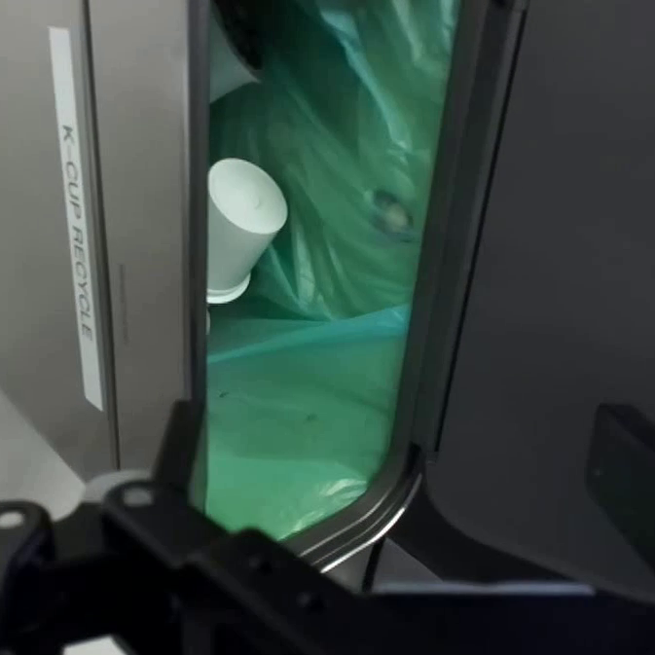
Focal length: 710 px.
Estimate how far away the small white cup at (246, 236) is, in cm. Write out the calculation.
Real span ≈ 5.4 cm
Opposite edges: (246, 286), (248, 161)
Apparent span = √((248 − 246)² + (286 − 161)²) = 125 px
Distance from the camera = focal length × real span / apparent span = 710 × 5.4 / 125 = 30.7 cm
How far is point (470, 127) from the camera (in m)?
0.23
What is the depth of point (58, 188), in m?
0.22
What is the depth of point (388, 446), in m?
0.30
